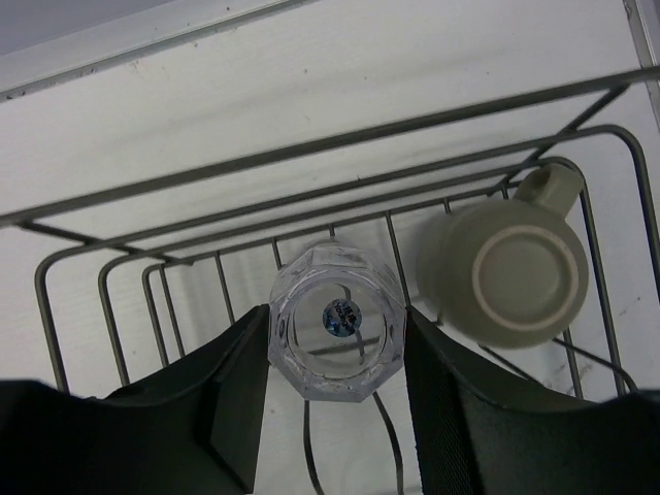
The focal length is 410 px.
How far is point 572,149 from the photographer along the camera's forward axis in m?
0.229

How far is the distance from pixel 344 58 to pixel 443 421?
20.6 centimetres

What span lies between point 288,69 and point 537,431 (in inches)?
8.87

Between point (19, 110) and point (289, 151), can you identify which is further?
point (19, 110)

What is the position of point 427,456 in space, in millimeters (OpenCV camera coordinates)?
(21, 47, 94)

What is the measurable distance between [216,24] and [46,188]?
0.134 metres

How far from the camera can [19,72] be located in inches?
8.88

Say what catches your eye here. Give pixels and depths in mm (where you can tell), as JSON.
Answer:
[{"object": "upside-down clear glass", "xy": [335, 310]}, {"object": "inverted grey-olive cup", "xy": [516, 270], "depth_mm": 153}, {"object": "dish rack", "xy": [310, 152], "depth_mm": 122}]

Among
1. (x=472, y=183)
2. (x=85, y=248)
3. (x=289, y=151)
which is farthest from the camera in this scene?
(x=472, y=183)

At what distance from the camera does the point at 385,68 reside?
227 millimetres

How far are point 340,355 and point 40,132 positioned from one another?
0.219 metres

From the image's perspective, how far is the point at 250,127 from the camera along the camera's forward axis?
0.751ft

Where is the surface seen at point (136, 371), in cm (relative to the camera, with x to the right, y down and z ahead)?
(-11.7, 6.9, 23.4)

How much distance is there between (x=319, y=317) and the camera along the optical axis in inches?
5.42

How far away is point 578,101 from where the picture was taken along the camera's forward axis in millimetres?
228

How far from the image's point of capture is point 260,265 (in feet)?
0.761

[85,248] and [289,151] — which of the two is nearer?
[289,151]

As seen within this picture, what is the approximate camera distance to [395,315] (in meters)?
0.135
